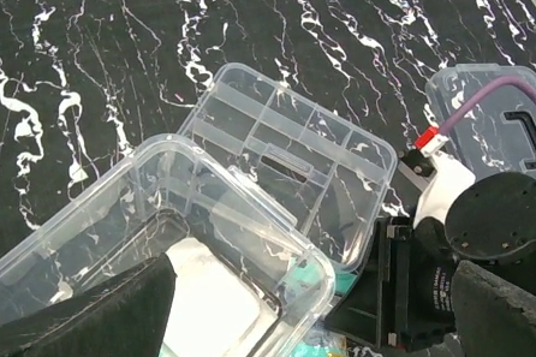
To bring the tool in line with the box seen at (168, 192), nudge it left.
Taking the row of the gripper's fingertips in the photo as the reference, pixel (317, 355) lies below it.
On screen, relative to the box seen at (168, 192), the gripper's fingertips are lower.
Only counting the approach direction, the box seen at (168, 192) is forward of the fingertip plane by 19 centimetres.
